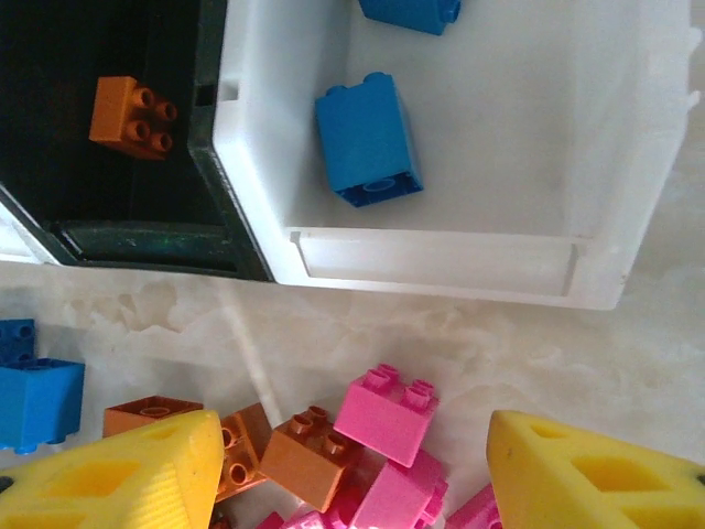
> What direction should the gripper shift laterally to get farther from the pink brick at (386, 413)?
Left
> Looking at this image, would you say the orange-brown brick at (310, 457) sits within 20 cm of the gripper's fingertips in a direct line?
Yes
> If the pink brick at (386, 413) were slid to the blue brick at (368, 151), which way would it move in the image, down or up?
Up
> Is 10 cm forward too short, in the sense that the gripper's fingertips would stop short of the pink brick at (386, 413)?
No
